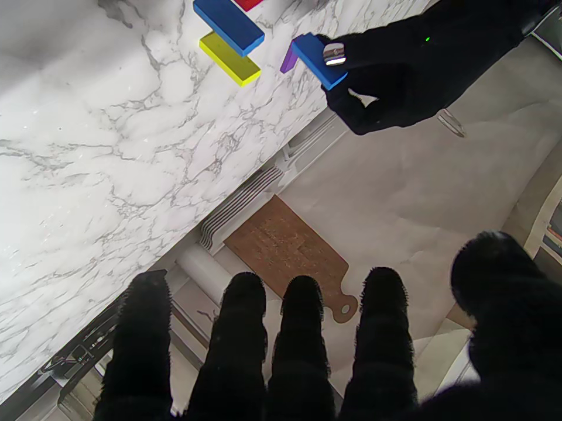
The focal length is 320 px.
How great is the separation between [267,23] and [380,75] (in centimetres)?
10.5

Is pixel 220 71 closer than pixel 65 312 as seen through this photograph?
Yes

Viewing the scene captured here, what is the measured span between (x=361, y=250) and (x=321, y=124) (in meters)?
0.317

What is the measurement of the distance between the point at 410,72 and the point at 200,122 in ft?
0.650

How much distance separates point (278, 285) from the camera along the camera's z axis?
704 mm

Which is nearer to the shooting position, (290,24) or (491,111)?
(290,24)

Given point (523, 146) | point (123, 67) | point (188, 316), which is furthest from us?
point (523, 146)

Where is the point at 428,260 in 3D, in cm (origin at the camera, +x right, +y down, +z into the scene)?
(35.3, 12.0, 74.7)

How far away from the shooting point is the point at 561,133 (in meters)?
0.920

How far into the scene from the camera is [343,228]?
75.2cm

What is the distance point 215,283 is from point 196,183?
0.991 ft

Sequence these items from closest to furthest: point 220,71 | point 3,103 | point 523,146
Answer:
point 3,103 < point 220,71 < point 523,146

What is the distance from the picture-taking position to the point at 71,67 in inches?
6.44

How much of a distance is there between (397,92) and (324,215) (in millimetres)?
520

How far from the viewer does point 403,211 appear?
0.772 meters

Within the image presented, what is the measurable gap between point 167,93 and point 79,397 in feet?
2.123

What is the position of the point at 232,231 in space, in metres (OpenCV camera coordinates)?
(-0.109, 0.047, 0.726)

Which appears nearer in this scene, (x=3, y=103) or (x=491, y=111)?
(x=3, y=103)

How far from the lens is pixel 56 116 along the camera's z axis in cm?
17.9

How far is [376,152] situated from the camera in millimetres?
801

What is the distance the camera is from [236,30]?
19.6 cm

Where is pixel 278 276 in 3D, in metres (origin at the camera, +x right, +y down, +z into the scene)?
(-0.004, 0.148, 0.711)

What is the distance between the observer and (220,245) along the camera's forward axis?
0.716m
